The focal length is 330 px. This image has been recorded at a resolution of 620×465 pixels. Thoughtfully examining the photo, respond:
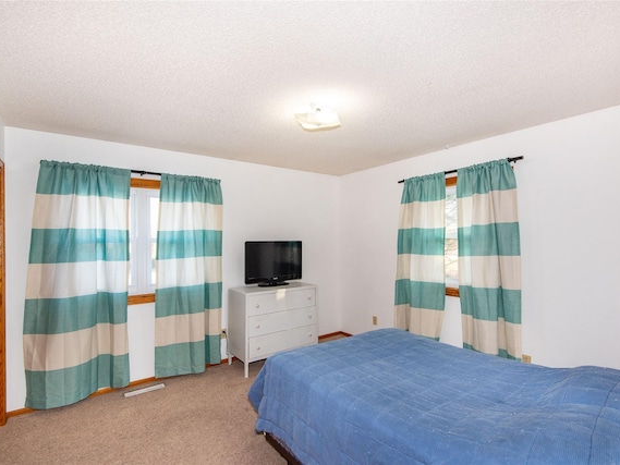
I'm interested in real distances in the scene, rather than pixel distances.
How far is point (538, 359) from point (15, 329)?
453 cm

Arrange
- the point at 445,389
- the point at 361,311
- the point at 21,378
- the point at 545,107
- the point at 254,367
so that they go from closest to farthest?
the point at 445,389 < the point at 545,107 < the point at 21,378 < the point at 254,367 < the point at 361,311

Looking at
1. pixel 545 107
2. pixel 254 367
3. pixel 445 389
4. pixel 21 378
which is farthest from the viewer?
pixel 254 367

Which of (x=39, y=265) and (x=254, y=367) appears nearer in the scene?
(x=39, y=265)

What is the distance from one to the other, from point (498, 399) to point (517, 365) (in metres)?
0.53

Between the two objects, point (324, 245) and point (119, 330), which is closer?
point (119, 330)

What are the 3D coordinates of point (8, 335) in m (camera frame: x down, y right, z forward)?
(0.87, -2.53, 2.83)

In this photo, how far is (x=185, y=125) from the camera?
2.84 meters

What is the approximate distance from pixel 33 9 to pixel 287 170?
319 cm

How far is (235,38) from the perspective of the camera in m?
1.63

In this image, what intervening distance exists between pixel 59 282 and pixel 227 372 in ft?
6.07

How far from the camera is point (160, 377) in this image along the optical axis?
3.46 m

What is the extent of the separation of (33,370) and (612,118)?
5.10m

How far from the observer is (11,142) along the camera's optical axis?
2.88m

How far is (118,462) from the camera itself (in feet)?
7.30

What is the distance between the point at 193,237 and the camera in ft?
11.8

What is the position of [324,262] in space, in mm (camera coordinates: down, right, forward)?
(452, 216, 4859)

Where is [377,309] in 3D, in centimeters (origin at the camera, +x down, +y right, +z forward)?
(104, 91, 437)

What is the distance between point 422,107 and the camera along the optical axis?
2.46m

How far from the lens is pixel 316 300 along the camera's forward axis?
161 inches

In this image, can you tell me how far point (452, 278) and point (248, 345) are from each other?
2.34 meters

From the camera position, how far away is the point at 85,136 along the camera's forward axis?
3.13m

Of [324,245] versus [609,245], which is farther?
[324,245]
